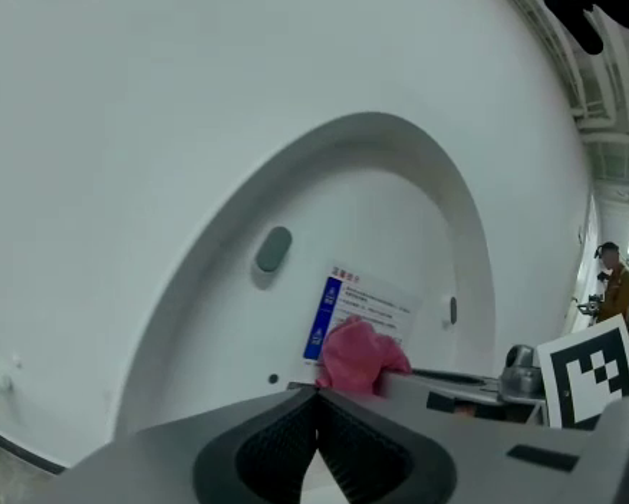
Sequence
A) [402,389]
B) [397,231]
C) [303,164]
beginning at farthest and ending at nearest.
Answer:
[397,231]
[303,164]
[402,389]

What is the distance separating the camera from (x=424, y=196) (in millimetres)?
268

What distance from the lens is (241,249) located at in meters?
0.161

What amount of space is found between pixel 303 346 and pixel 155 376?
122 millimetres

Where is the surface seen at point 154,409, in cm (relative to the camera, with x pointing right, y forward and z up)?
(-12.2, 11.4, -11.4)

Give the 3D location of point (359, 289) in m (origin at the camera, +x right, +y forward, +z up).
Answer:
(0.046, 0.212, -0.037)

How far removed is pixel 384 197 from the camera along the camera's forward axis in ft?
0.772

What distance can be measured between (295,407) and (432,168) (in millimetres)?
290

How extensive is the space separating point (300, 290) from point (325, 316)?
0.117ft

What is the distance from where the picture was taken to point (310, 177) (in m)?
0.194

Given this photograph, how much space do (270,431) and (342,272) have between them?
0.157 meters

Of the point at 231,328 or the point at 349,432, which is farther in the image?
the point at 231,328

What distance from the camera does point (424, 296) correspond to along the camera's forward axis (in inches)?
10.13

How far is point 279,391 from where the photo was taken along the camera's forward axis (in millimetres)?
166

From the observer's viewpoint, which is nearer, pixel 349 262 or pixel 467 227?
pixel 349 262

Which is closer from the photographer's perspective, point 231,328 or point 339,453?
point 339,453

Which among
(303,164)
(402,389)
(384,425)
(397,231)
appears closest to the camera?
(384,425)

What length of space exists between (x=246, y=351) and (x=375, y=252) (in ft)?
0.520

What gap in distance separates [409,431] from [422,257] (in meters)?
0.237

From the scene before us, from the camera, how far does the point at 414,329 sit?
0.247 meters

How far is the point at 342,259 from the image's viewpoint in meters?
0.205

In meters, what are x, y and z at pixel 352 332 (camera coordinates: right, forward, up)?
(0.035, 0.186, -0.073)

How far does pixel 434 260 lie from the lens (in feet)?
0.885
